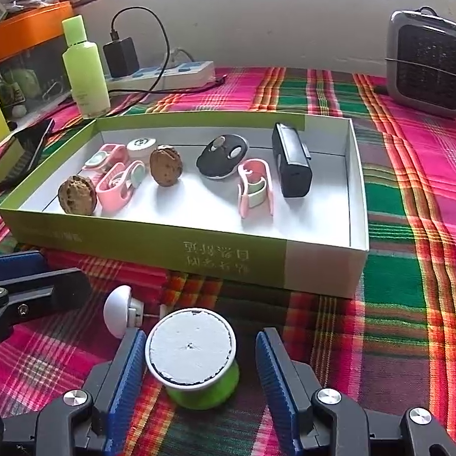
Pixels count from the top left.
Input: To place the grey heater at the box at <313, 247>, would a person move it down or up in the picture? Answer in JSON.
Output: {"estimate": "down"}
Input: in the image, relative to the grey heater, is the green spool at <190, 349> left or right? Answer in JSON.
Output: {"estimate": "left"}
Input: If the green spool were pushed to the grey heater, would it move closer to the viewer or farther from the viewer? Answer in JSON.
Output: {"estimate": "farther"}
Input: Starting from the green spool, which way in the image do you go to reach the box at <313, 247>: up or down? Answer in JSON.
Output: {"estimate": "up"}
